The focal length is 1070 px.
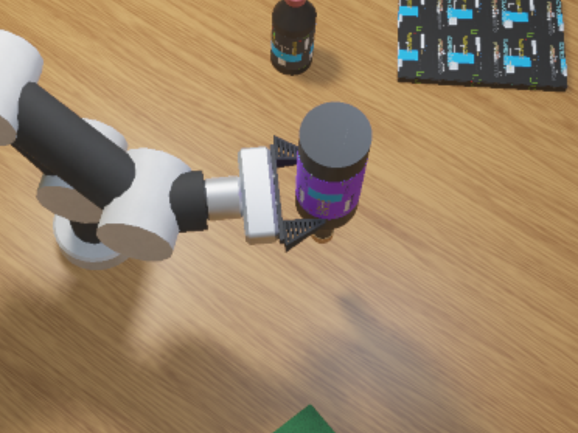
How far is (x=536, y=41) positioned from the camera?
5.447 feet

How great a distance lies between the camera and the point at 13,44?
1186 mm

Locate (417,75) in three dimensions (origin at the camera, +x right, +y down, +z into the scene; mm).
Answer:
(192, -213, 1624)

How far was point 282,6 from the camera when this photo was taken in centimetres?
152.9

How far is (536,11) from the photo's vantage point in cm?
168.6

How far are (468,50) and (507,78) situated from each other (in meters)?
0.074

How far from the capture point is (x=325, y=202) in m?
1.196

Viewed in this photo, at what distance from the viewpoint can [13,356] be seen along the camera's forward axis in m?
1.407

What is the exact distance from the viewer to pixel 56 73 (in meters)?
1.619

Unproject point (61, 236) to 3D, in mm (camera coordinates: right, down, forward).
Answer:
(-314, 28, 1453)

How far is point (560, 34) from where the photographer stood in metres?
1.667

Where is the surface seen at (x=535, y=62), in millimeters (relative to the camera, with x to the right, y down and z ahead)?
(370, -232, 1641)

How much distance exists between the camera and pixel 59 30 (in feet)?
5.437
